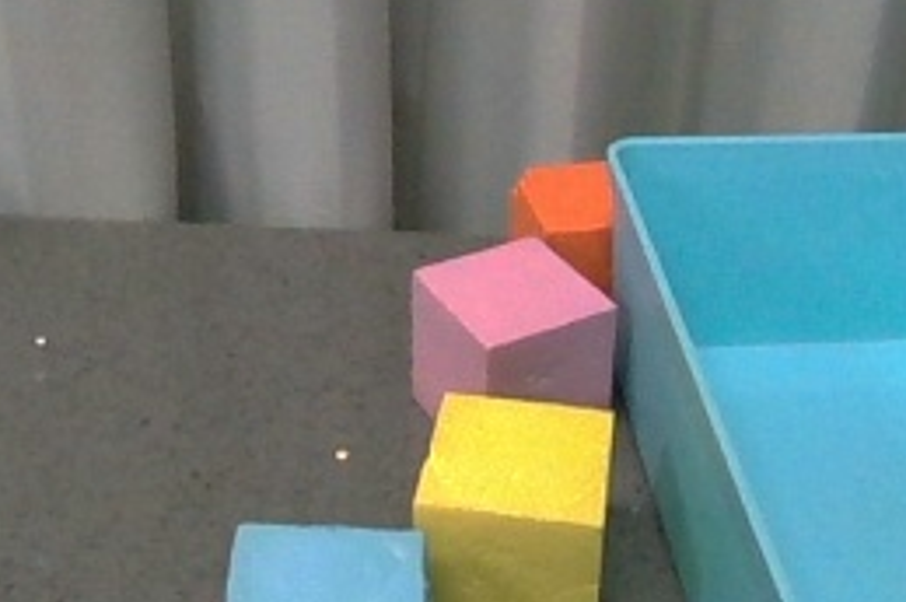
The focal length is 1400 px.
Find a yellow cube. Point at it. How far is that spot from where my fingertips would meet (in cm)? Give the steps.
Where the fingertips would meet: pixel (517, 561), depth ≈ 10.0 cm
Yellow cube: pixel (512, 502), depth ≈ 44.0 cm
Forward = object depth − fingertip depth = 44.0 − 10.0 = 34.0 cm
Right of the fingertips ≈ 2.5 cm
Down from the fingertips ≈ 5.8 cm
Total distance = √(forward² + right² + down²) = √(34.0² + 2.5² + 5.8²) = 34.6 cm
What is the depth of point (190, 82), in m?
0.71
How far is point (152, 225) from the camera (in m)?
0.71
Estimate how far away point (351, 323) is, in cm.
64.0
